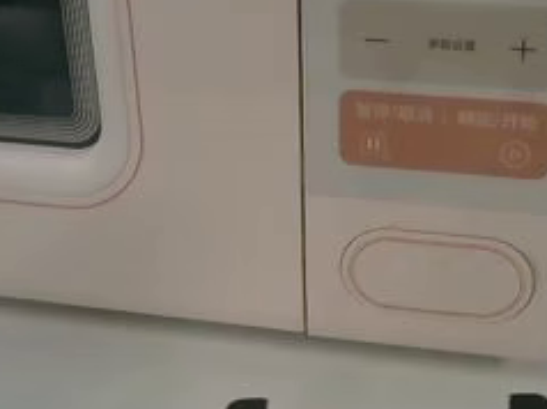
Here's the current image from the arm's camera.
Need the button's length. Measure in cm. About 5.6 cm.
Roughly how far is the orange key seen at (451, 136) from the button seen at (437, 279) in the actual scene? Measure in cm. About 4.7 cm.
